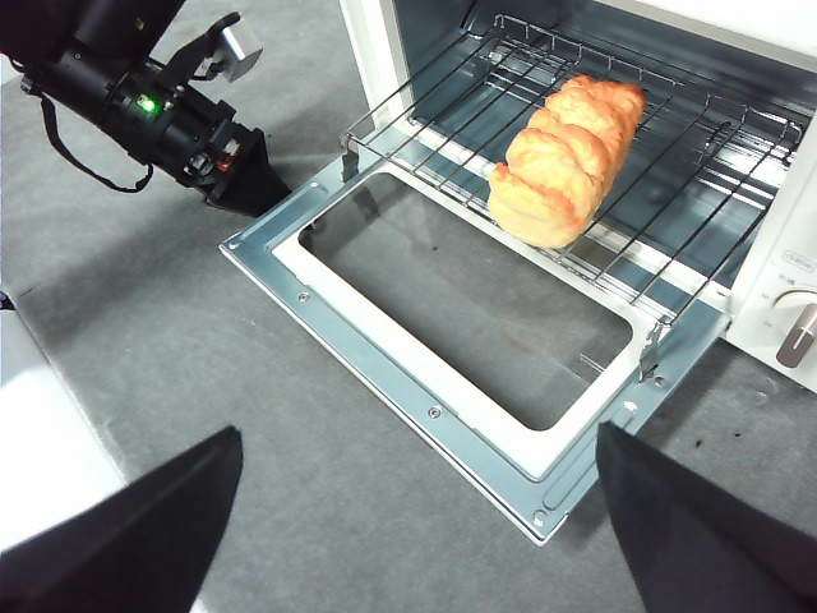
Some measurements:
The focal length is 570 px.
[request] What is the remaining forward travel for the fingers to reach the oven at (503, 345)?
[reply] That'd be 24.2 centimeters.
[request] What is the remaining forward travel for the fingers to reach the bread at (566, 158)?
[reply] That'd be 19.6 centimeters.
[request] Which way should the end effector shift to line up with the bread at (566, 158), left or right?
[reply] Hmm, right.
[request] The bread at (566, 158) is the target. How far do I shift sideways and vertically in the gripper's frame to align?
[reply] It's 7.5 centimeters to the right and 3.5 centimeters up in the gripper's frame.
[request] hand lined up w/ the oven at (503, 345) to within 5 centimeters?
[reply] no
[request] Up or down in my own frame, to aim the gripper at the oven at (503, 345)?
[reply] In the end effector's frame, the vertical direction toward the oven at (503, 345) is down.
